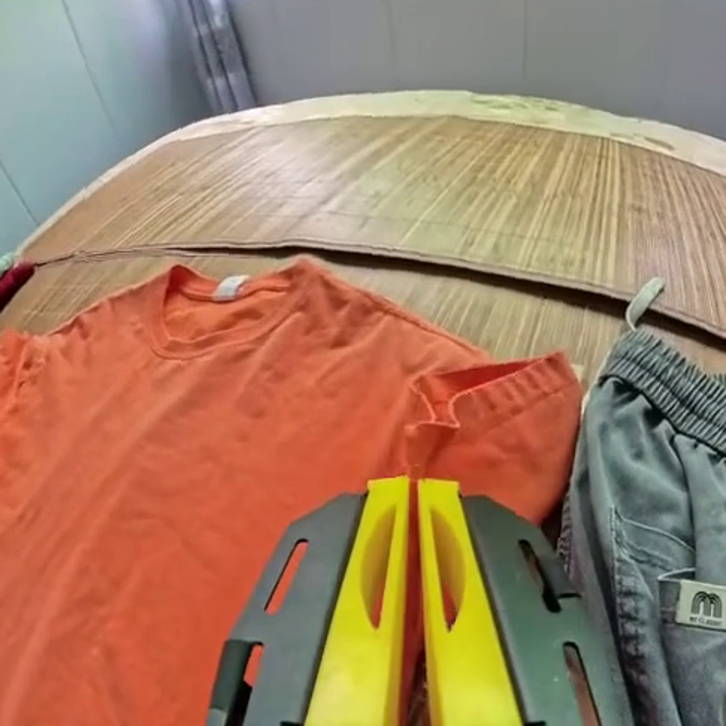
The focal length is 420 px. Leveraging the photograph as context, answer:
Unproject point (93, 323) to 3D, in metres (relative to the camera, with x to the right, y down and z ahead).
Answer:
(-0.348, -0.073, 0.500)

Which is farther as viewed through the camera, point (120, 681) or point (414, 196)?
point (414, 196)

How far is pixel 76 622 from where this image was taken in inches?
9.19

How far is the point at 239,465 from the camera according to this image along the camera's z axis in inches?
12.06

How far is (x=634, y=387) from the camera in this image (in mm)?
232

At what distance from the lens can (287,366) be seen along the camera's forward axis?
1.210 ft

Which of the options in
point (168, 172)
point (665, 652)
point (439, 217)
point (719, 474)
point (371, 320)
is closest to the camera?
point (665, 652)

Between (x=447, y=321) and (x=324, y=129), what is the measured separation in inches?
29.71

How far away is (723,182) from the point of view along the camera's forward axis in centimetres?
60.1

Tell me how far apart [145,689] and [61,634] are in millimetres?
95

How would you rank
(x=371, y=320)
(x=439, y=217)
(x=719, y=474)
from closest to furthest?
1. (x=719, y=474)
2. (x=371, y=320)
3. (x=439, y=217)

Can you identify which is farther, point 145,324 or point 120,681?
point 145,324

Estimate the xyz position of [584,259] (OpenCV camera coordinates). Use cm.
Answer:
(22.7, -12.3, 41.0)

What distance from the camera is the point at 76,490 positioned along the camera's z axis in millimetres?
319

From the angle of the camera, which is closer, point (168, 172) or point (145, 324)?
point (145, 324)

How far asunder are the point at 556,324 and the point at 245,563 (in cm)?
32.0

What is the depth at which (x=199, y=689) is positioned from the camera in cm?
19.2

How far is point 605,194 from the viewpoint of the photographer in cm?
52.9

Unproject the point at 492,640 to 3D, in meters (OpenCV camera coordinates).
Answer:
(0.023, 0.048, 0.060)

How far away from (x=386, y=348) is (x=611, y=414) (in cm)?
19.1

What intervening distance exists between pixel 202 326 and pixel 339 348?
159mm

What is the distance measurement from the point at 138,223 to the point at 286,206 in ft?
1.087

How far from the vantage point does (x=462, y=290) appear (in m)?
0.406
